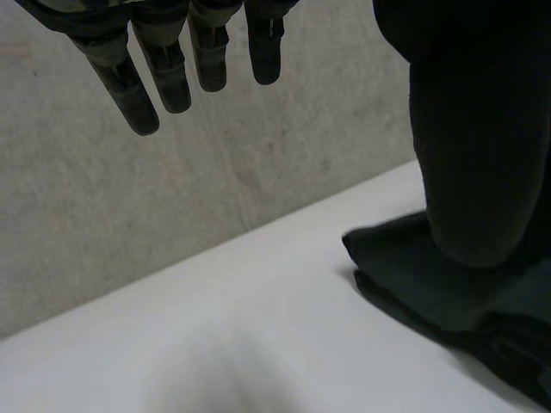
How far away from the viewer does the surface at (200,163) sit? Round it. 64 cm
How far away from the viewer does the surface at (234,52) sit? Round it. 64 cm
How far away from the viewer does the surface at (33,192) sit? Round it. 54 cm
How far away from the viewer does the surface at (401,76) sit? Round it. 81 cm
